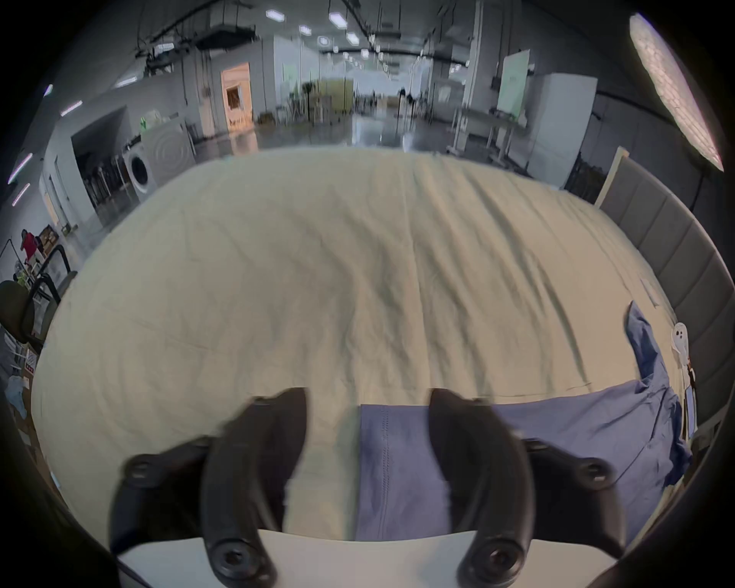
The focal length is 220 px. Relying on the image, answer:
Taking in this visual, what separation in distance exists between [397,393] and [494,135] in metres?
5.306

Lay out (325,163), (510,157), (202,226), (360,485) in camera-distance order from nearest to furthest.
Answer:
(360,485)
(202,226)
(325,163)
(510,157)

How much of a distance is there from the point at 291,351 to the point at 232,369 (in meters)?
0.058

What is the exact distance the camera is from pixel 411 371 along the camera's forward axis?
17.2 cm

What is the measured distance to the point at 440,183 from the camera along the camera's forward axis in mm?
440

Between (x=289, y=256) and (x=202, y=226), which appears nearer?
(x=289, y=256)

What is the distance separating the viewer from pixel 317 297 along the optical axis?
0.216 metres

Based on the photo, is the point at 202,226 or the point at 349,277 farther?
the point at 202,226

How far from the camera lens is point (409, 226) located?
1.007 ft

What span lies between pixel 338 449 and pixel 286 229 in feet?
0.911

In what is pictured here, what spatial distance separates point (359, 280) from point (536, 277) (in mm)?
257

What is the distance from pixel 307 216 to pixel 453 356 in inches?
10.95

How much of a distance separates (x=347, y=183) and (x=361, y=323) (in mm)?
325

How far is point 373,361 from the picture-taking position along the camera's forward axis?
17.7cm

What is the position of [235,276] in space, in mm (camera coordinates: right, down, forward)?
(-158, -21, 229)

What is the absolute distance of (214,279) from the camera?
8.91 inches

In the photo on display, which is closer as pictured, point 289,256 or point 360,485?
point 360,485

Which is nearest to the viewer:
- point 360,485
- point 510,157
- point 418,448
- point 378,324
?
point 360,485

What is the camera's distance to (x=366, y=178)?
0.430 metres

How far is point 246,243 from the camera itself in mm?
270

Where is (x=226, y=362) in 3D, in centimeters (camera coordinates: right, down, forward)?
(-12.7, 6.1, 16.4)

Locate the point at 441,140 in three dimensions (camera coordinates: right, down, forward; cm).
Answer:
(131.9, -277.8, 314.1)

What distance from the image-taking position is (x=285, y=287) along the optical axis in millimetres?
223
